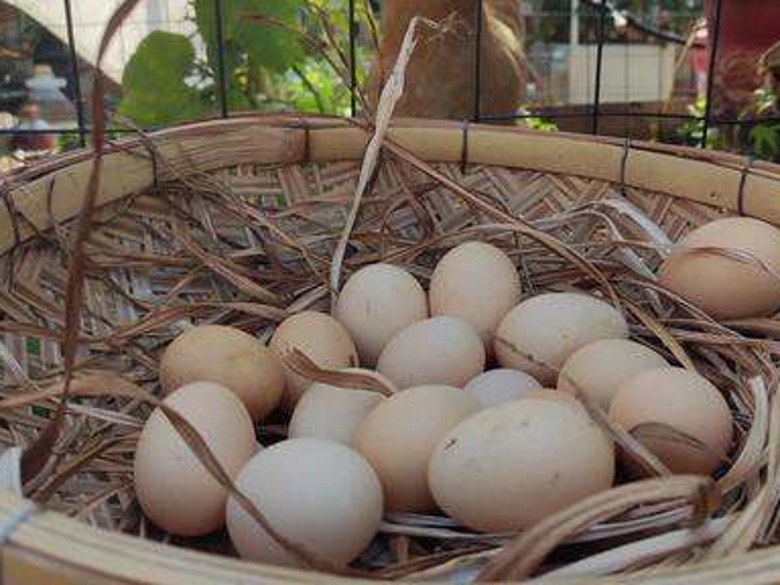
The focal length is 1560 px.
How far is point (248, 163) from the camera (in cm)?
74.7
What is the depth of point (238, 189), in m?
0.739
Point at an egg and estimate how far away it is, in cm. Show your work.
Position in the image: (518, 464)
Edge pixels: (429, 484), (610, 443)
Apparent size = √((610 − 429)² + (484 − 443)²) = 186 px
Actual size ≈ 6.5 cm
Depth = focal length × actual size ÷ apparent size = 1560 × 6.5 ÷ 186 = 54.5 cm
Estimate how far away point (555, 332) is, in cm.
65.9
